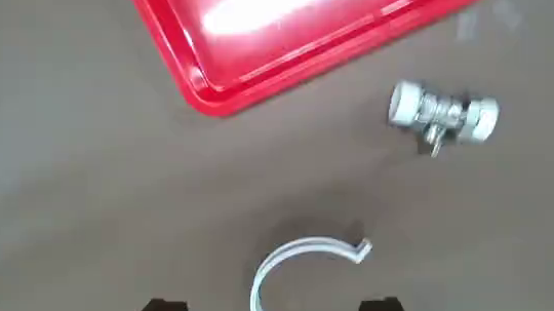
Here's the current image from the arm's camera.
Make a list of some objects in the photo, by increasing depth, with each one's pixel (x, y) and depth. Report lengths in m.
1. white round object: [406, 96], 0.388 m
2. silver metal valve: [437, 119], 0.394 m

